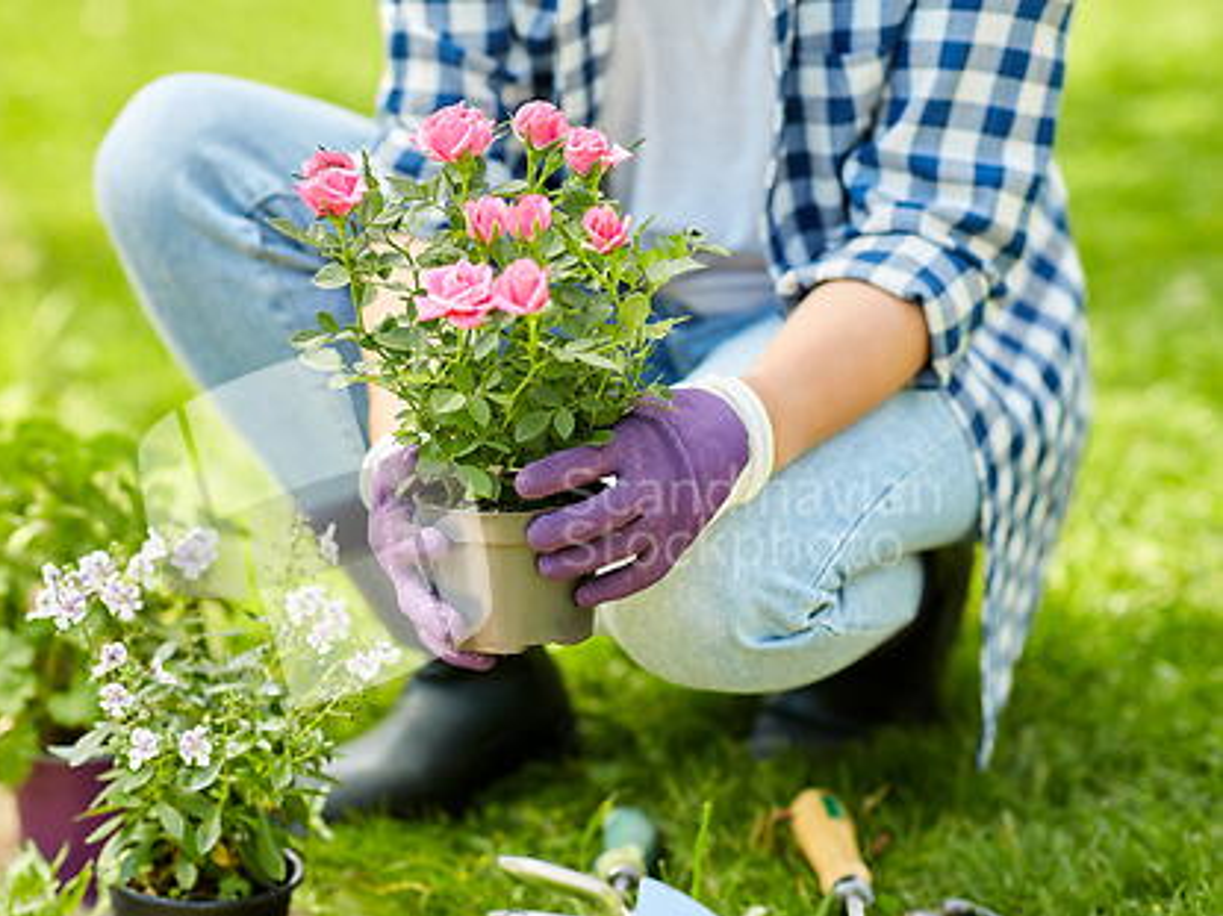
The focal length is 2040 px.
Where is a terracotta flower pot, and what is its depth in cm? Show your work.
Location: (502, 584)
Opposite edges: (422, 502), (561, 643)
Size in the image = √((561 − 422)² + (643 − 502)²) = 198 px
True size ≈ 11.7 cm
Distance from the camera = focal length × true size ÷ size in the image = 2040 × 11.7 ÷ 198 = 120.5 cm
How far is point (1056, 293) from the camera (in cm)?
157.8
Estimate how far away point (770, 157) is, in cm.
150.9
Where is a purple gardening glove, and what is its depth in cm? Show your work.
Location: (640, 493)
Opposite edges: (543, 575), (735, 410)
Size in the image = √((735 − 543)² + (575 − 410)²) = 253 px
True size ≈ 15.2 cm
Distance from the camera = focal length × true size ÷ size in the image = 2040 × 15.2 ÷ 253 = 122.6 cm
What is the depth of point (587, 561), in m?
1.202
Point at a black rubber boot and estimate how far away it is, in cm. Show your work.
Location: (455, 737)
Opposite edges: (322, 814), (564, 687)
Size in the image = √((564 − 322)² + (814 − 687)²) = 273 px
True size ≈ 21.5 cm
Distance from the camera = focal length × true size ÷ size in the image = 2040 × 21.5 ÷ 273 = 160.7 cm
